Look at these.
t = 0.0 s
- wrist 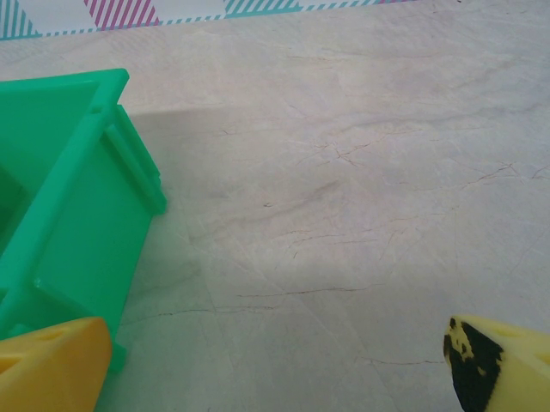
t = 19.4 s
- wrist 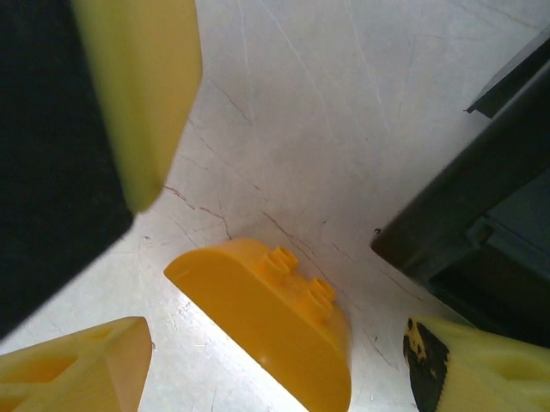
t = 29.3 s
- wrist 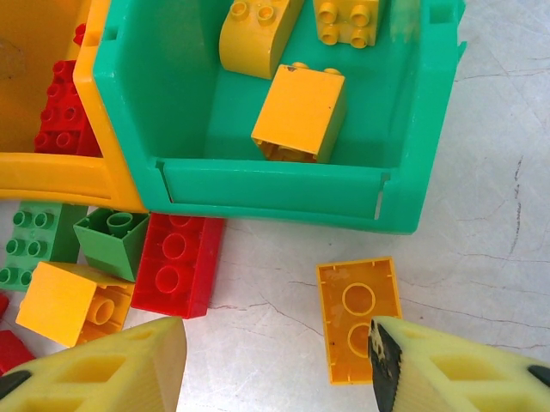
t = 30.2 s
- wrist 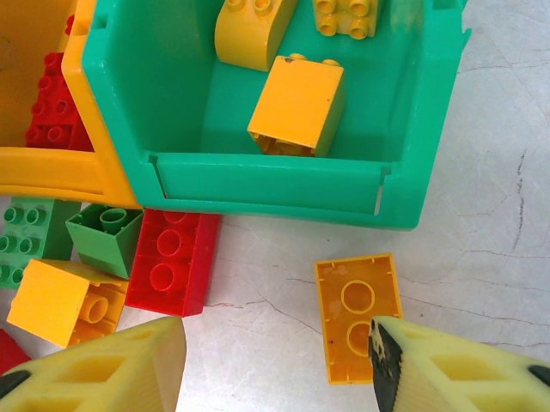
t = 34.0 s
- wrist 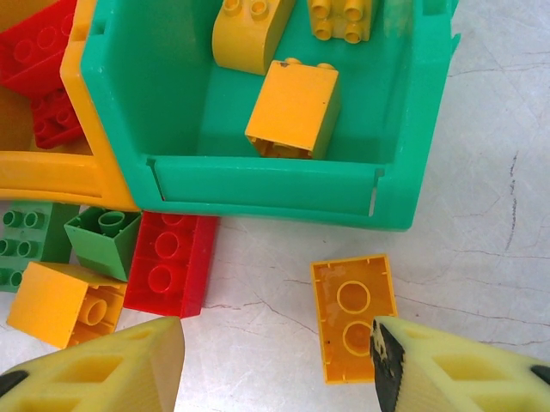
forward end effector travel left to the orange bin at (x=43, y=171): 8.5 centimetres
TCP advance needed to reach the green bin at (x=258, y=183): 5.9 centimetres
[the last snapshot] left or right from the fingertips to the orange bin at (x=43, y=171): left
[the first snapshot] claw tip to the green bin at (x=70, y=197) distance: 9.1 centimetres
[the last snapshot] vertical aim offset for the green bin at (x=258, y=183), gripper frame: up by 2.1 centimetres
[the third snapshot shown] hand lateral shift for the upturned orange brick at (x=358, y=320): right by 3.4 centimetres
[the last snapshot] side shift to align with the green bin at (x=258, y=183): left by 0.7 centimetres
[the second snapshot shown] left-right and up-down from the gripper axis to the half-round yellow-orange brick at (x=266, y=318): left by 0.3 centimetres, then up by 0.5 centimetres
